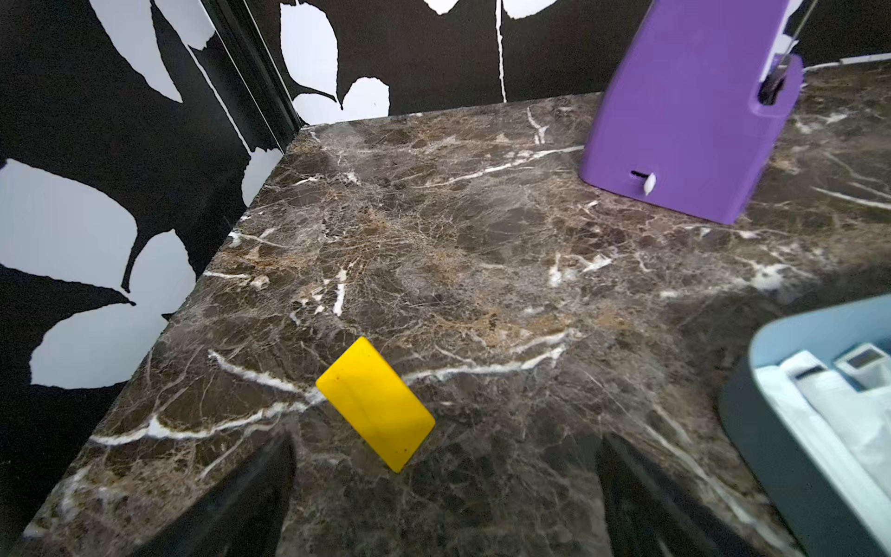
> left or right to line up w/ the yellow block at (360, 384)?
left
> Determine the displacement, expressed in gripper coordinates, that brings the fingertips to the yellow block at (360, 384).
0.036 m left, 0.021 m down, 0.044 m forward
